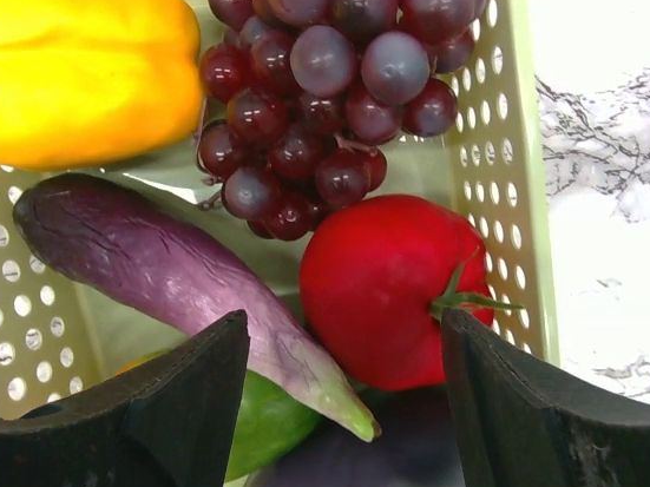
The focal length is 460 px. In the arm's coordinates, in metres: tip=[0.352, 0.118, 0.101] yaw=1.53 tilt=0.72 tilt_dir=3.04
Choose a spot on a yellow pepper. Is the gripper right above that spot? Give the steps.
Yellow pepper: pixel (92, 84)
Going straight down, the gripper lands at: (346, 309)
Error right in the image ≈ -0.082 m
Error up in the image ≈ 0.078 m
Image right, in the arm's axes = (cos(yaw), sin(yaw)) = (cos(1.53), sin(1.53)) = (0.041, 0.999)
Image up, in the arm's axes = (-sin(yaw), cos(yaw)) = (-0.999, 0.041)
Move = error right · image right + error up · image up = -0.082 · (0.041, 0.999) + 0.078 · (-0.999, 0.041) = (-0.081, -0.079) m
New position = tip + move = (0.352, 0.118) + (-0.081, -0.079) = (0.271, 0.039) m
Length of the move = √((-0.081)² + (-0.079)²) = 0.113 m
Lined up (within 0.02 m)? 0.113 ≥ 0.02, so no
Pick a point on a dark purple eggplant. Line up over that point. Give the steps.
Dark purple eggplant: pixel (90, 228)
Going straight down, the gripper lands at: (346, 309)
Error right in the image ≈ -0.097 m
Error up in the image ≈ 0.030 m
Image right, in the arm's axes = (cos(yaw), sin(yaw)) = (cos(1.53), sin(1.53)) = (0.041, 0.999)
Image up, in the arm's axes = (-sin(yaw), cos(yaw)) = (-0.999, 0.041)
Move = error right · image right + error up · image up = -0.097 · (0.041, 0.999) + 0.030 · (-0.999, 0.041) = (-0.034, -0.096) m
New position = tip + move = (0.352, 0.118) + (-0.034, -0.096) = (0.318, 0.022) m
Length of the move = √((-0.034)² + (-0.096)²) = 0.102 m
Lined up before the move (within 0.02 m)? 0.102 ≥ 0.02, so no
